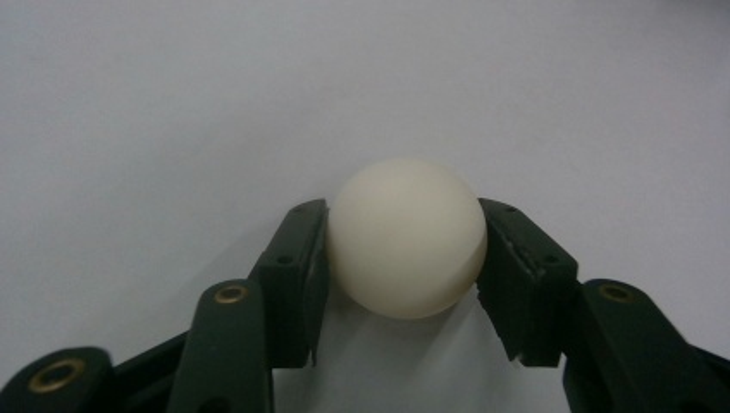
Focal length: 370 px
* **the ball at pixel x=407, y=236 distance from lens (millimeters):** 77
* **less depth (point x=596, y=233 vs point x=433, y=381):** point x=433, y=381
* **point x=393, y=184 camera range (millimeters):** 82
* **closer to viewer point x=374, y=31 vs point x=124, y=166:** point x=124, y=166
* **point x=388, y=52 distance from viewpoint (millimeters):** 166
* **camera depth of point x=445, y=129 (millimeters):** 146
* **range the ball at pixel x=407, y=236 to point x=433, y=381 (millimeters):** 46
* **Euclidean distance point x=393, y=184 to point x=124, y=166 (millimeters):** 90
